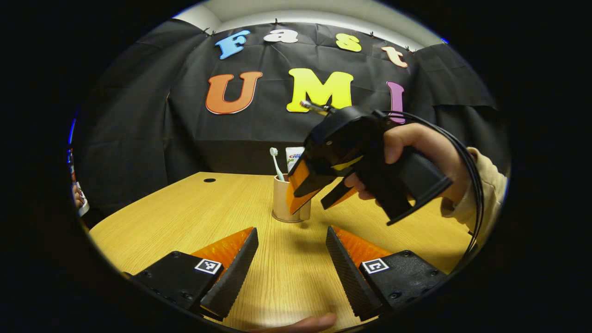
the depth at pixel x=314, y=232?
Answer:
Approximately 268 mm
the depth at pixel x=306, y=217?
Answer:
Approximately 310 mm
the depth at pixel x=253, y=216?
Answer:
Approximately 317 mm
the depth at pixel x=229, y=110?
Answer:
Approximately 609 mm
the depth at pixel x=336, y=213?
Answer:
Approximately 353 mm
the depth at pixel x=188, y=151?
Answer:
Approximately 617 mm
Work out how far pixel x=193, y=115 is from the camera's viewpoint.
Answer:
Approximately 569 mm
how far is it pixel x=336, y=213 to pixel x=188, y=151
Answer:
Approximately 736 mm
